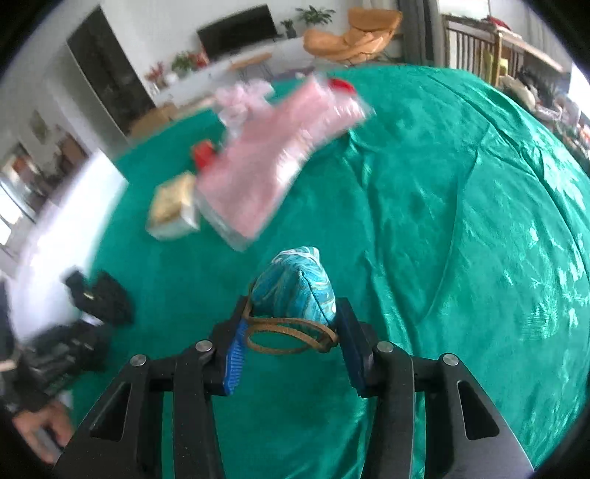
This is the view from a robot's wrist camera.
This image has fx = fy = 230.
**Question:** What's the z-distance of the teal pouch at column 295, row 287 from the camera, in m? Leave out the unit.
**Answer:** 0.101

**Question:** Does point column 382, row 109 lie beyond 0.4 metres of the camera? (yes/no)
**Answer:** No.

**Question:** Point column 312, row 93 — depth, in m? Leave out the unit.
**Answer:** 0.197

